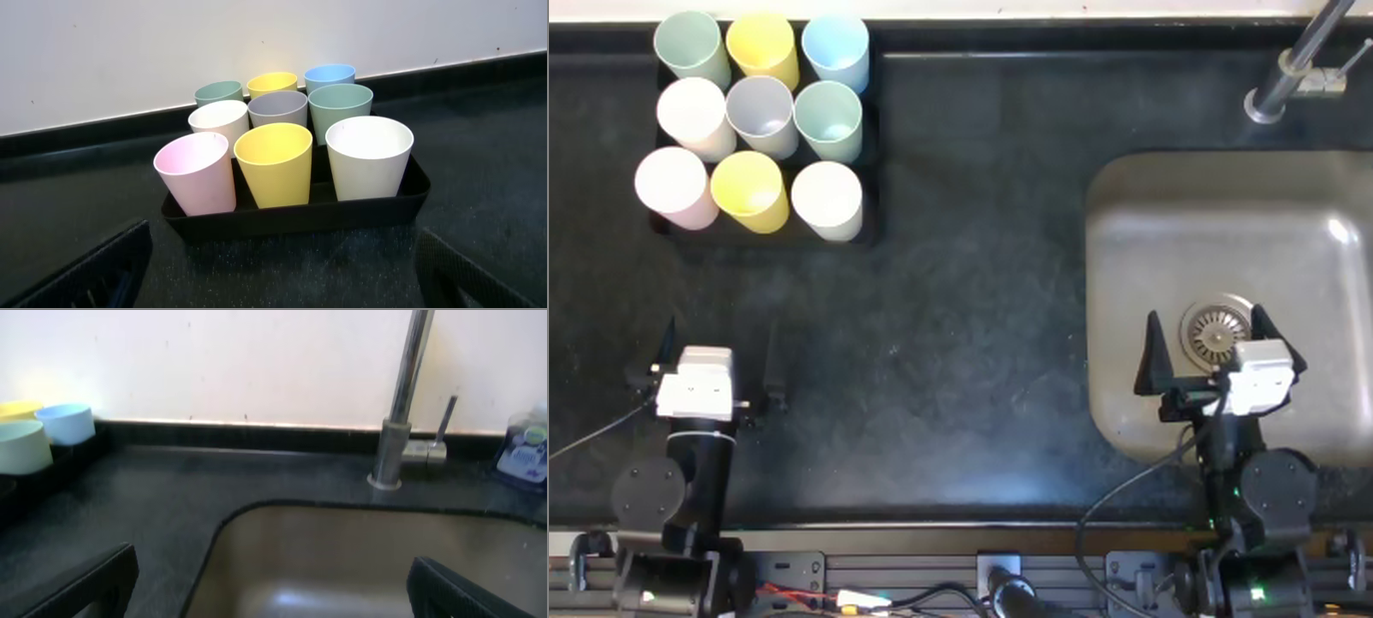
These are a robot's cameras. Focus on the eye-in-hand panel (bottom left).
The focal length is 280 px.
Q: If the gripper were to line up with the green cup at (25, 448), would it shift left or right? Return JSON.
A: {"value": "left"}
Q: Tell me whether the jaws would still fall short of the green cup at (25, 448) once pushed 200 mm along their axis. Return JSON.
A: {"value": true}
